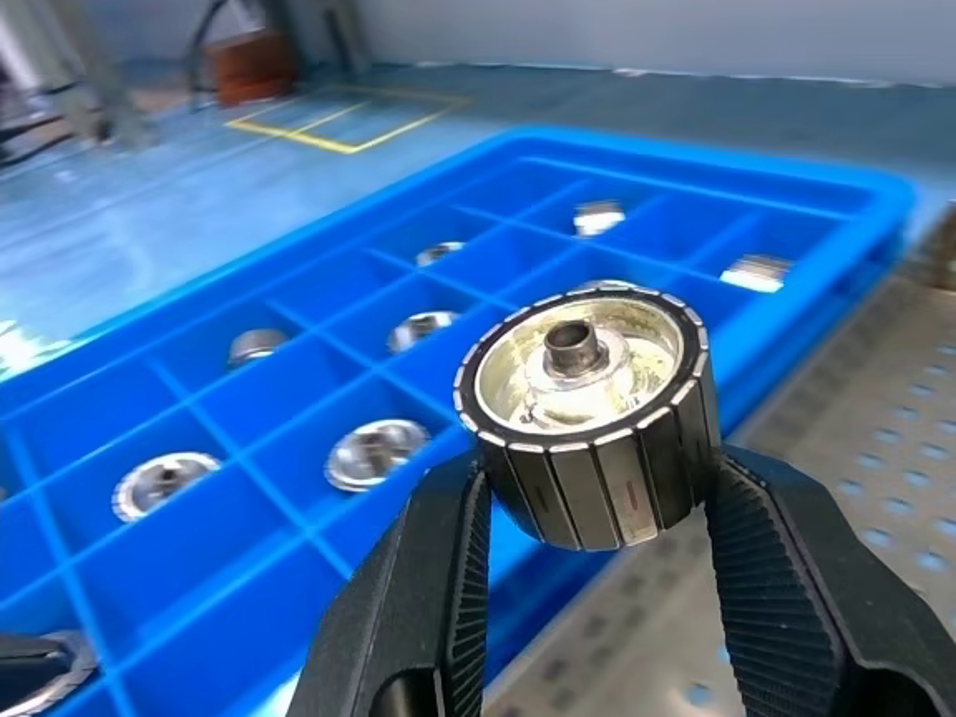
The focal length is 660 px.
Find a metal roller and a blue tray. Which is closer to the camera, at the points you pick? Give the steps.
Metal roller: at (585, 397), depth ≈ 8.6 cm
Blue tray: at (226, 543), depth ≈ 22.4 cm
Comparison: 8.6 < 22.4
Answer: metal roller
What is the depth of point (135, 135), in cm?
77.2
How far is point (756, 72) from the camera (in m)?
0.558
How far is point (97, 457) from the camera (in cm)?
23.2
